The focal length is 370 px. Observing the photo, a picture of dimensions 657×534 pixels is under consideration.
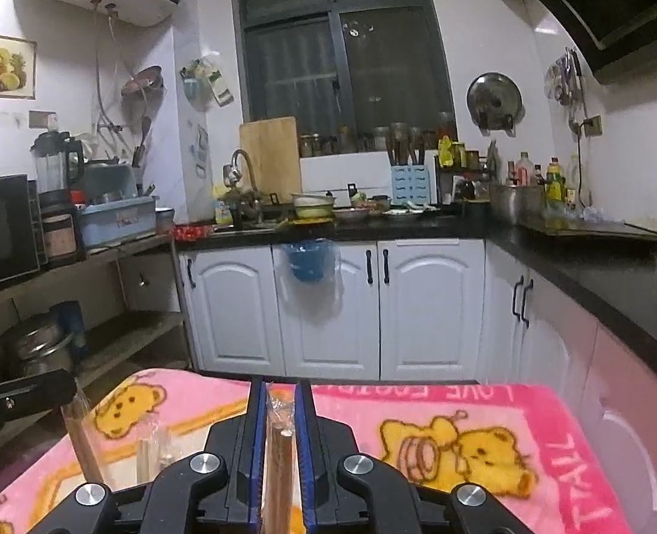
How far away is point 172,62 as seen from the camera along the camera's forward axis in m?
1.582

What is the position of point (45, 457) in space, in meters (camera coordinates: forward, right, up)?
(0.387, -0.431, -0.290)

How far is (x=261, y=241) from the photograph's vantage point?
143.6 centimetres

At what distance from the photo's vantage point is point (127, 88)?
1507mm

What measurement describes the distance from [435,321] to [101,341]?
4.279ft

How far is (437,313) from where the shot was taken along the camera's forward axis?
4.477 ft

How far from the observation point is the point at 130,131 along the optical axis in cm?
162.1

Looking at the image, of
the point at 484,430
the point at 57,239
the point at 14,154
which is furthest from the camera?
the point at 14,154

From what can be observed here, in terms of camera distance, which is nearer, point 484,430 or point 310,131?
point 484,430

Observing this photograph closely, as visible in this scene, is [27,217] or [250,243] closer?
[27,217]

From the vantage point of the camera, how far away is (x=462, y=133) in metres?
1.705

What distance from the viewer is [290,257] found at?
1351 mm

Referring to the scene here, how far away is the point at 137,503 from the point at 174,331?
161.6 cm

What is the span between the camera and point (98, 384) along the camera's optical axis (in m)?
1.062

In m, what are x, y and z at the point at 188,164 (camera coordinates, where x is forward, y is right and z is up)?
(1.762, -0.708, 0.546)

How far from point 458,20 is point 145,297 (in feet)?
7.120

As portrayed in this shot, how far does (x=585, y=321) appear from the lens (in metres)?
0.533

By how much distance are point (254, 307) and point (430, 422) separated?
1117 mm

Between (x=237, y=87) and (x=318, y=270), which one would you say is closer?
(x=318, y=270)

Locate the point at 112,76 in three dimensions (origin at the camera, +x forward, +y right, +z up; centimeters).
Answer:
(145.1, -104.2, 100.4)

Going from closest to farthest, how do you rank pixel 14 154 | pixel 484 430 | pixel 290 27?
pixel 484 430
pixel 14 154
pixel 290 27

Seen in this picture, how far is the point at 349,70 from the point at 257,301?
1364 mm

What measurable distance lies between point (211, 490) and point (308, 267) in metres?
1.270
